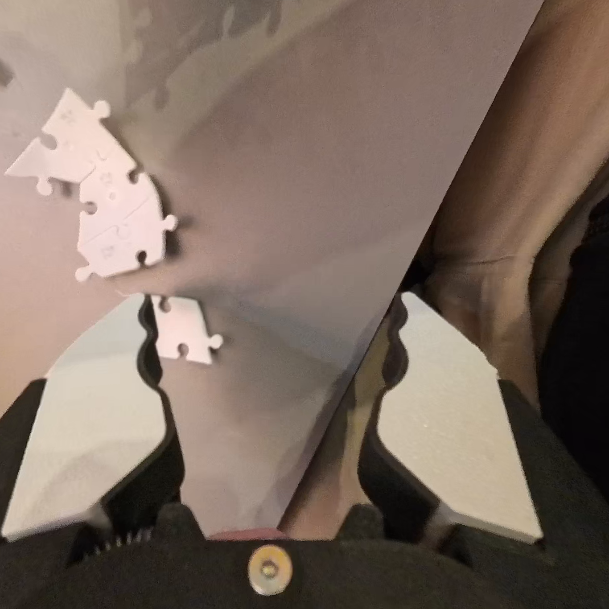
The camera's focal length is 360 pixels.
I'd like to know the distance between the surface at (399, 333) and the surface at (133, 227). Tell me briefly.
Answer:
Around 11.1 centimeters, point to point.
Which one is closer up, the surface at (90, 450) or the surface at (394, 29)? Tell me briefly.
Answer:
That's the surface at (90, 450).
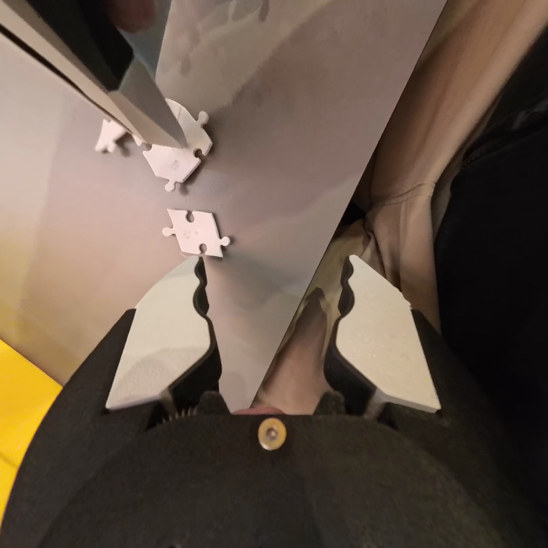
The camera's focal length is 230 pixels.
I'd like to know the distance between the surface at (157, 139) and the surface at (177, 413). Tell me briefly.
Answer:
Around 11.8 centimeters, point to point.
Which one is closer up, the surface at (188, 466) or the surface at (348, 129)? Tell me briefly.
Answer:
That's the surface at (188, 466).
